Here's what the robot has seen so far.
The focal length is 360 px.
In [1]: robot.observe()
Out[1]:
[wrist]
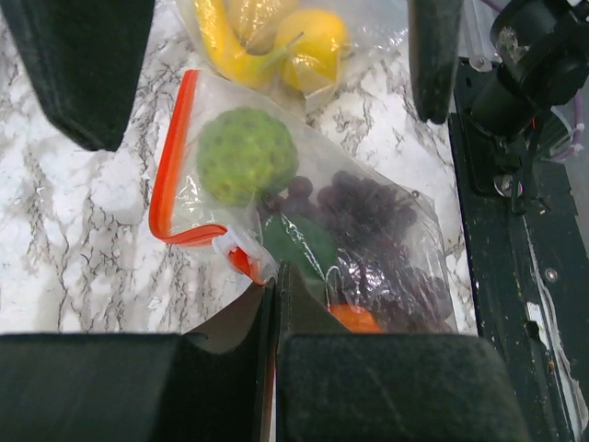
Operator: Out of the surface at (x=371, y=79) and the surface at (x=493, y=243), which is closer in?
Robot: the surface at (x=493, y=243)
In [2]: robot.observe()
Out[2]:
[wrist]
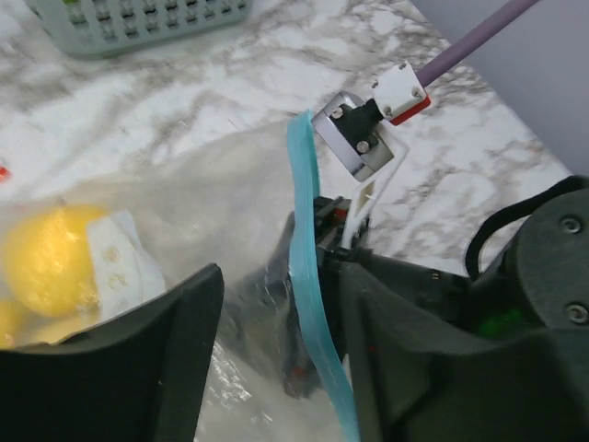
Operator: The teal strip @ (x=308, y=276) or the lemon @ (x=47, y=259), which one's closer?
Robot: the teal strip
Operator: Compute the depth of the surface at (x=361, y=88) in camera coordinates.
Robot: roughly 448 mm
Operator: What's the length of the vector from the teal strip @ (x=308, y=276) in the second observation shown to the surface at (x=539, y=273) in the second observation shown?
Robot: roughly 85 mm
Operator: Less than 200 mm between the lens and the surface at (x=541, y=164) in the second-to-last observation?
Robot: no
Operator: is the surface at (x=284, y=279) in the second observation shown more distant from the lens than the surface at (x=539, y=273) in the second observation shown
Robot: yes
